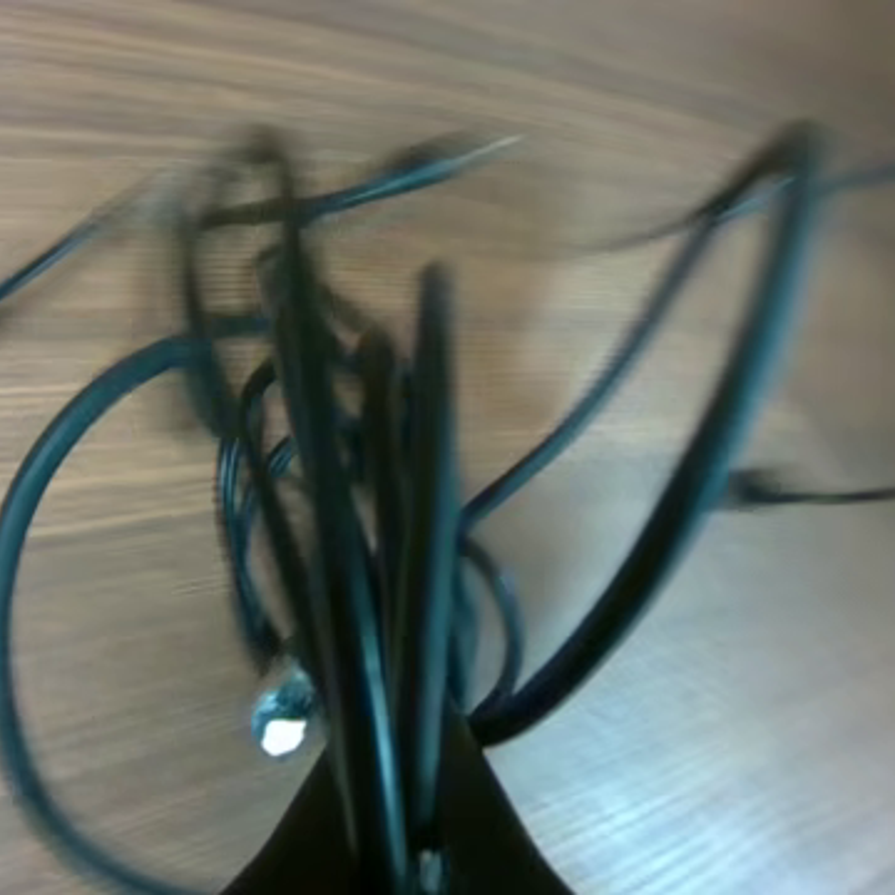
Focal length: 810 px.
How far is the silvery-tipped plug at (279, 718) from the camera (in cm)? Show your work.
Real size ≈ 2.8 cm
Endpoints: (267, 755), (299, 666)
Size in pixels = sqrt((299 - 267)^2 + (755 - 666)^2) = 95 px
Distance = focal length * real size / size in pixels = 810 * 2.8 / 95 = 23.9 cm
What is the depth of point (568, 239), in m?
0.322
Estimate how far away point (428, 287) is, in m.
0.284
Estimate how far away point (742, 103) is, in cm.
38.8
